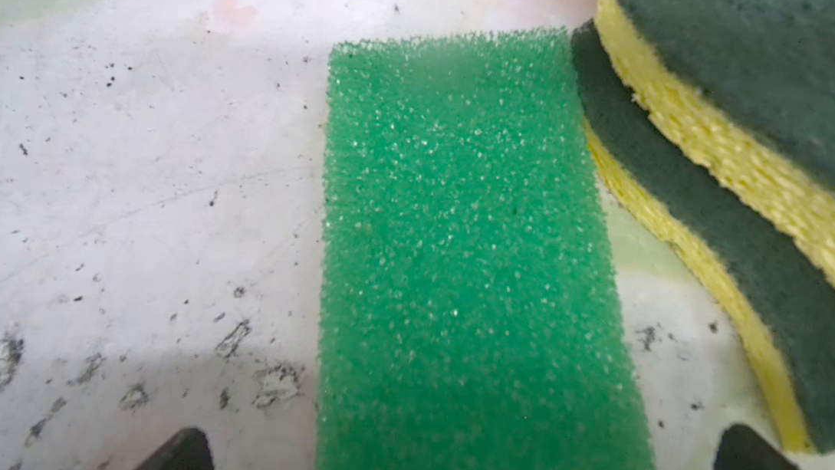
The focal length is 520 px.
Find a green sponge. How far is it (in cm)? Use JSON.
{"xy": [481, 426], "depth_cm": 10.3}
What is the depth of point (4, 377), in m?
0.12
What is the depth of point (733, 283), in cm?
12.1
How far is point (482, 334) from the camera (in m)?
0.11
